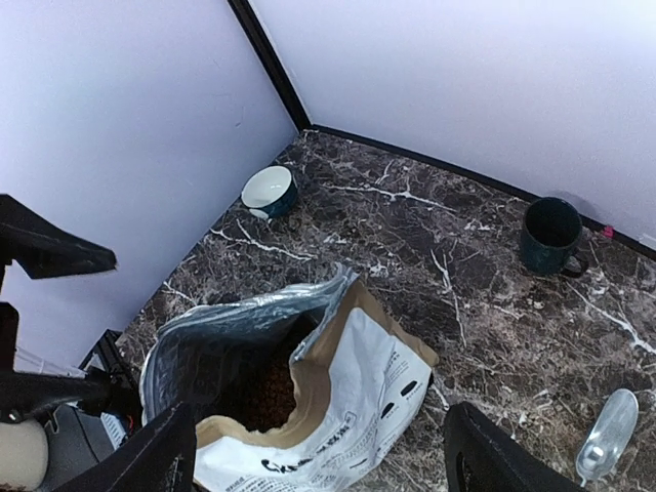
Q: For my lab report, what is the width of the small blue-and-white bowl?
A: 4.1 inches
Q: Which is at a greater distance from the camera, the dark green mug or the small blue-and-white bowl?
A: the small blue-and-white bowl
